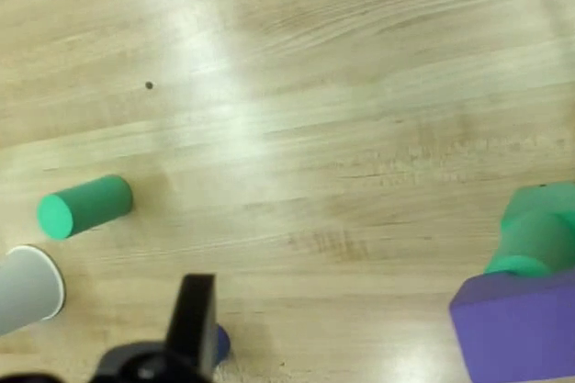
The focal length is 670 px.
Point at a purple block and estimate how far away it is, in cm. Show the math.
Location: (516, 312)
Edges: (548, 276), (568, 376)
Apparent size = √((568 - 548)² + (376 - 276)²) = 102 px
True size ≈ 4.0 cm
Distance = focal length · true size / apparent size = 670 · 4.0 / 102 = 26.3 cm
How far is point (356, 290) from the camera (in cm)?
51.0
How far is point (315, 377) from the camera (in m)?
0.55
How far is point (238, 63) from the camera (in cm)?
49.9
